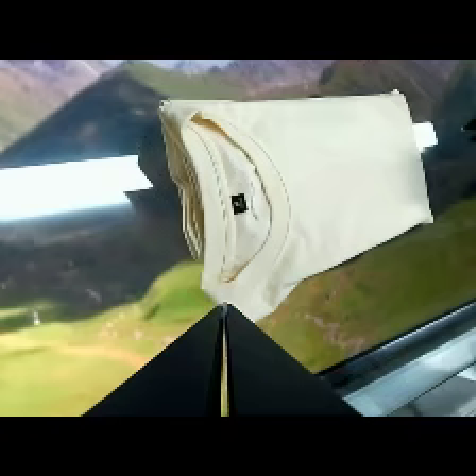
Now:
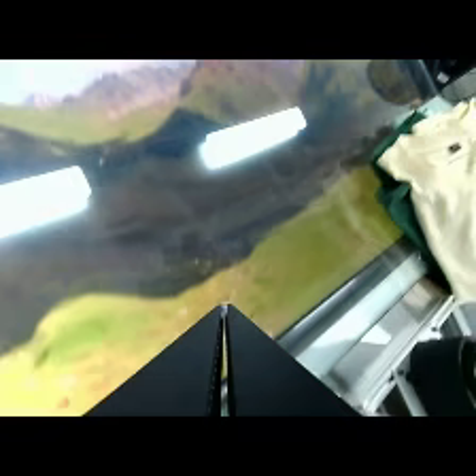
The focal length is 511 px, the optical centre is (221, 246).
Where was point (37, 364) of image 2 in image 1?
[146, 317]
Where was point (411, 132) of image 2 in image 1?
out of view
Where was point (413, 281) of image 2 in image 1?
out of view
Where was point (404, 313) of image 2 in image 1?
out of view
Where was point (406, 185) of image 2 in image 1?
out of view
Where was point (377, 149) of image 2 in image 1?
out of view
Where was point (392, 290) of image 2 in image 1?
out of view
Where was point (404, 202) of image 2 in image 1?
out of view
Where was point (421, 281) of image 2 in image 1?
out of view
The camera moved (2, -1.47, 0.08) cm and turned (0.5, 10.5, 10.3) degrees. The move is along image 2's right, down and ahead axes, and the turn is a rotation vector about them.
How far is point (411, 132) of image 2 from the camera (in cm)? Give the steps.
In image 1: out of view, so can't triangulate
Depth by eye ~ 84.5 cm
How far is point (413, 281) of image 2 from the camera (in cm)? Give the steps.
In image 1: out of view, so can't triangulate
Depth by eye ~ 80.5 cm
